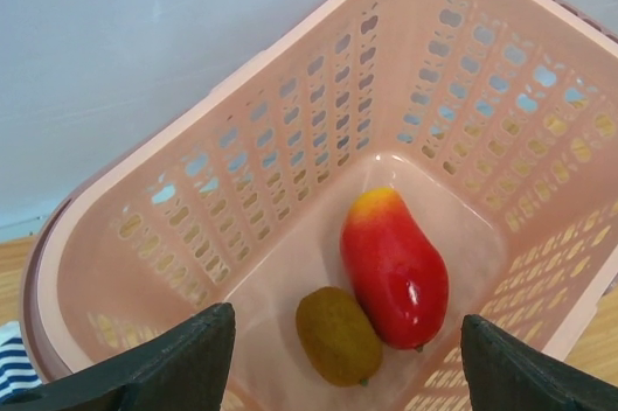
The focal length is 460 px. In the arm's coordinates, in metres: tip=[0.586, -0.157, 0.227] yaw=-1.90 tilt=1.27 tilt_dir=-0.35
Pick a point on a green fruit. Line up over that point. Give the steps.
Green fruit: at (339, 340)
Going straight down, the gripper lands at: (335, 392)
Error right in the image ≈ 0.001 m
Error up in the image ≈ 0.029 m
Image right, in the arm's axes = (cos(yaw), sin(yaw)) = (cos(-1.90), sin(-1.90)) = (-0.323, -0.946)
Image up, in the arm's axes = (-sin(yaw), cos(yaw)) = (0.946, -0.323)
Move = error right × image right + error up × image up = 0.001 × (-0.323, -0.946) + 0.029 × (0.946, -0.323) = (0.027, -0.010) m
Goal = tip + move = (0.586, -0.157) + (0.027, -0.010) = (0.613, -0.167) m
Distance to move = √(0.027² + (-0.010)²) = 0.029 m
Lined up to begin with (within 0.02 m)? 0.029 ≥ 0.02, so no
